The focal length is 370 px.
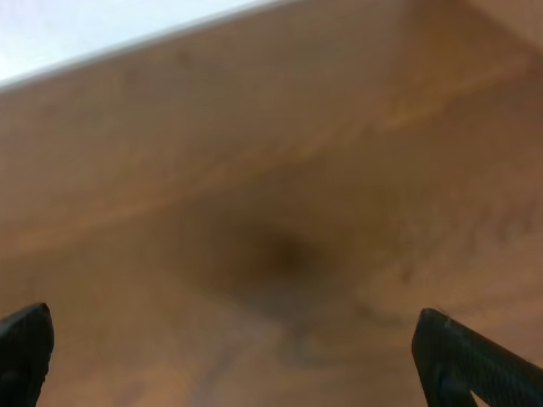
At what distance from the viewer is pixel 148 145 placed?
474mm

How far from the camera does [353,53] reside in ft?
1.816

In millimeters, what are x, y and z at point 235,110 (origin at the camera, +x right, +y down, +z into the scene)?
(-50, -128, 501)

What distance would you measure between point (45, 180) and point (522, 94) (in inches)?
24.26

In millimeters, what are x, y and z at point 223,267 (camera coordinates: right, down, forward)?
(-51, 66, 378)

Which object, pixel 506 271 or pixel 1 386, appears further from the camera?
pixel 506 271

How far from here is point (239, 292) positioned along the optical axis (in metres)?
0.363

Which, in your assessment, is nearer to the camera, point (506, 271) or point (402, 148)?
point (506, 271)

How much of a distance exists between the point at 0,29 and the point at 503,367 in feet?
2.187

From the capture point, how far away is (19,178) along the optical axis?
17.78 inches

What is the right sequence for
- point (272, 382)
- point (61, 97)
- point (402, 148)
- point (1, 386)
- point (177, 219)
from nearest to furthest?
point (1, 386) < point (272, 382) < point (177, 219) < point (402, 148) < point (61, 97)

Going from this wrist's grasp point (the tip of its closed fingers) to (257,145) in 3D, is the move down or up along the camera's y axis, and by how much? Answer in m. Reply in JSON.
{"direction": "up", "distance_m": 0.108}

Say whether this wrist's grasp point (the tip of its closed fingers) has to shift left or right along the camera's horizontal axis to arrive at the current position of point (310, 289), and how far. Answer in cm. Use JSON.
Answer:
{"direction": "right", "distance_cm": 4.7}

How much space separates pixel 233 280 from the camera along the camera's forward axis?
369mm

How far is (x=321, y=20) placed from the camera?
60.3 cm

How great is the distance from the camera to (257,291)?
36.3cm

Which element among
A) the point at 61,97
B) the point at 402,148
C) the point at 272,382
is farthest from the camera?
the point at 61,97

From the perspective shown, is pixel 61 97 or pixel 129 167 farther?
pixel 61 97

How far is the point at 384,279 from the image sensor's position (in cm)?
36.6

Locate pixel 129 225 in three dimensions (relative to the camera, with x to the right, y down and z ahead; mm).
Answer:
(-164, 25, 408)

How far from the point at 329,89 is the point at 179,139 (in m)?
0.217

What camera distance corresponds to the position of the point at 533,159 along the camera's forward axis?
43.6 centimetres

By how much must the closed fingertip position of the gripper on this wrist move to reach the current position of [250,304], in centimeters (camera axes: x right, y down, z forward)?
(-1.1, 6.3, 26.1)

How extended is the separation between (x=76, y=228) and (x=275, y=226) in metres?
0.232

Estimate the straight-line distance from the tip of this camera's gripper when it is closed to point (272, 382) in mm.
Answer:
254

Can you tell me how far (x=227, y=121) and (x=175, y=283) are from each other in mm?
231

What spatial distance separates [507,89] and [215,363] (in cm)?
48.4
